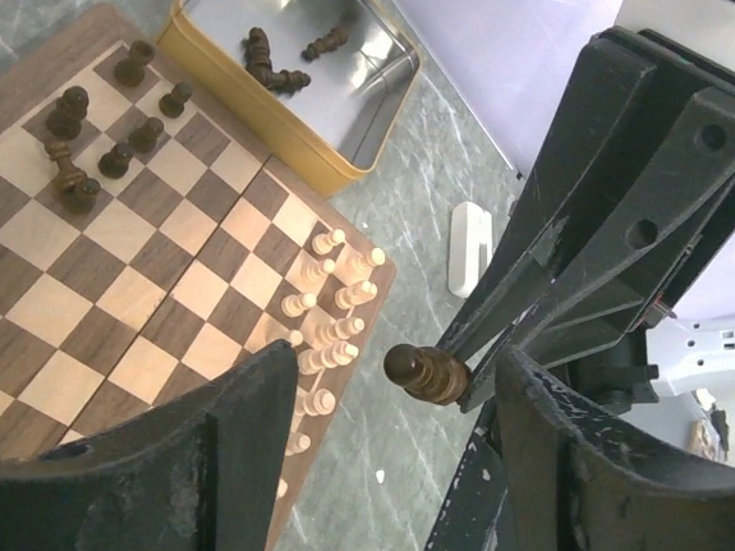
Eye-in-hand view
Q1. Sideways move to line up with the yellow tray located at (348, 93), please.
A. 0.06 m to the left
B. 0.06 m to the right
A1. A.

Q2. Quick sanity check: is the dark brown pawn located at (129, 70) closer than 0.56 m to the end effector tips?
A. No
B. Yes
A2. B.

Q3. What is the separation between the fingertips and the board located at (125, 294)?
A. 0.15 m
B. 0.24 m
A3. B.

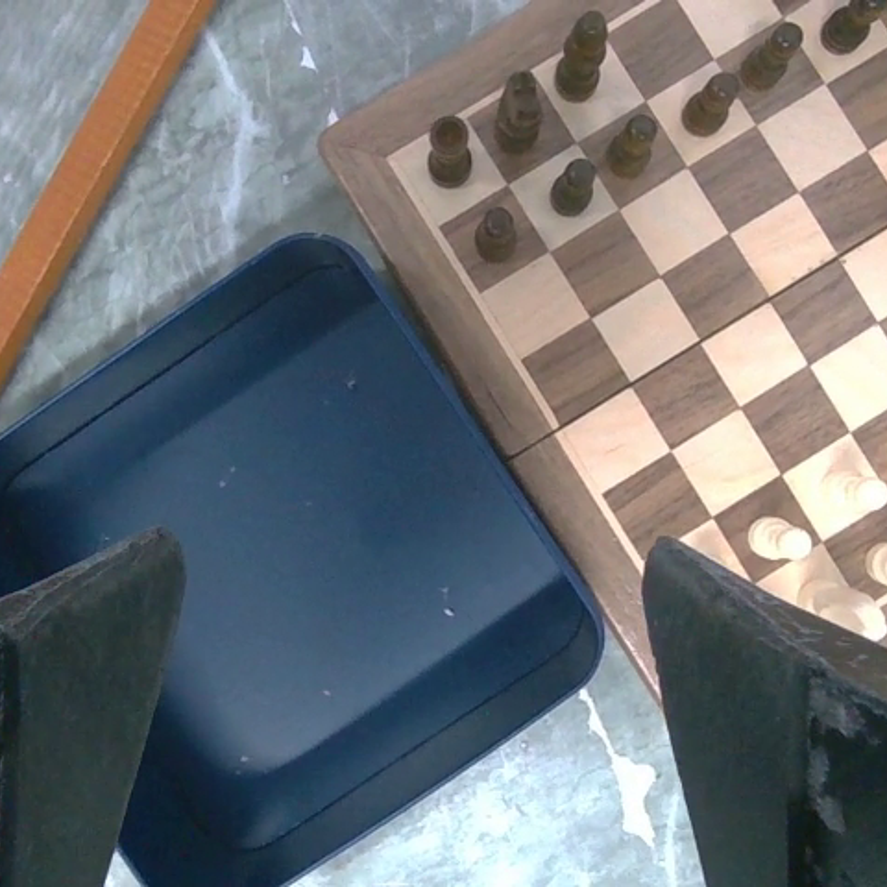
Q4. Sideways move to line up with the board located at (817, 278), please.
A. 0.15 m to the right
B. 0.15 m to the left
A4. A.

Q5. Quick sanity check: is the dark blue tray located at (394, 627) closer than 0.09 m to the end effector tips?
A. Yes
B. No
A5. B.

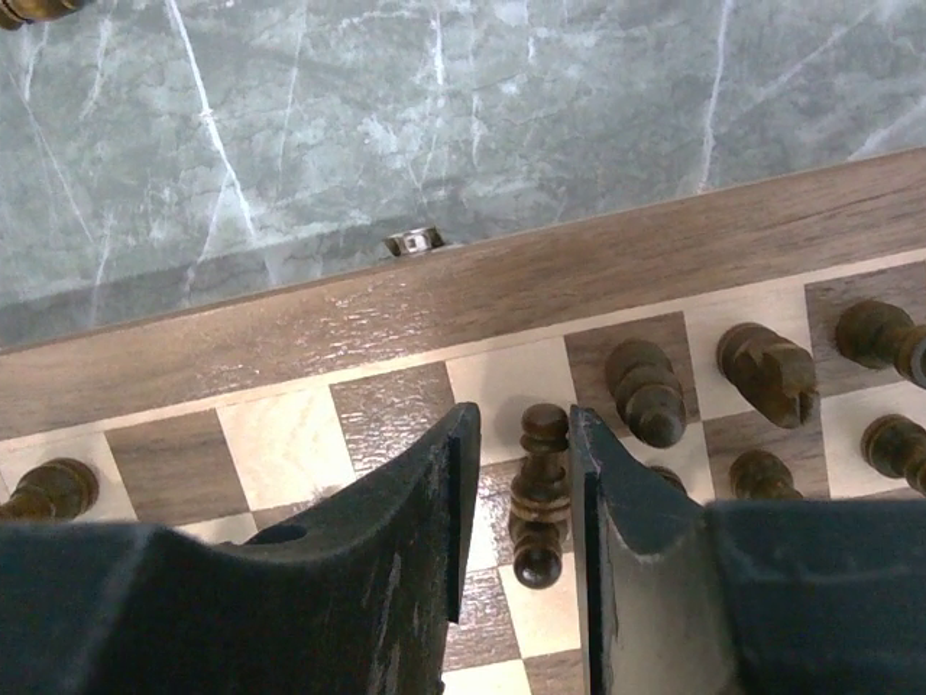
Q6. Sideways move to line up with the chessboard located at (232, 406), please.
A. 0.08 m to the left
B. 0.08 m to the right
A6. A.

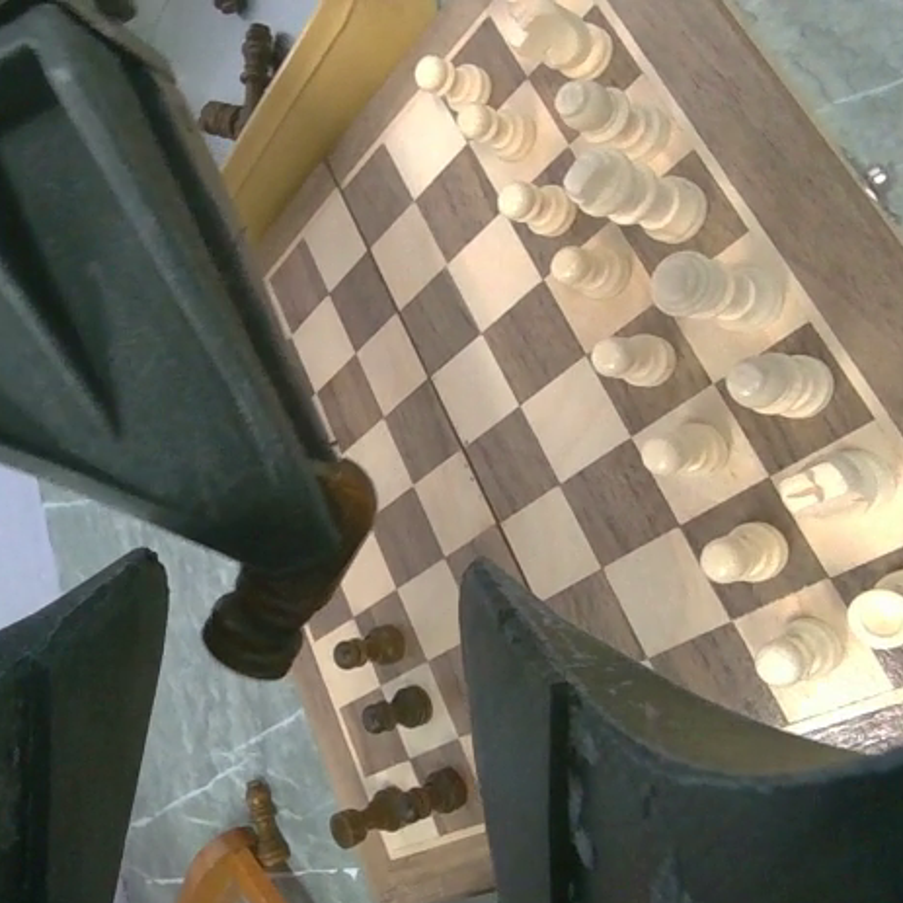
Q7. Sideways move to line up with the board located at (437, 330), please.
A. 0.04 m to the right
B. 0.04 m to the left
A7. A.

